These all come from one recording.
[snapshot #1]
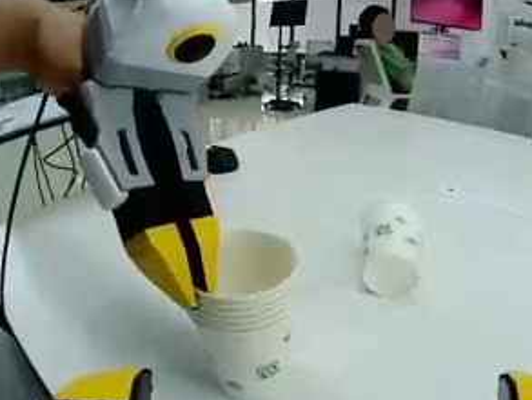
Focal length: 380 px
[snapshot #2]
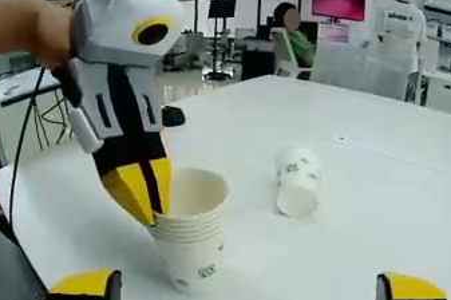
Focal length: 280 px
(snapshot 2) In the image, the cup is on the right.
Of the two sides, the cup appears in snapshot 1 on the right.
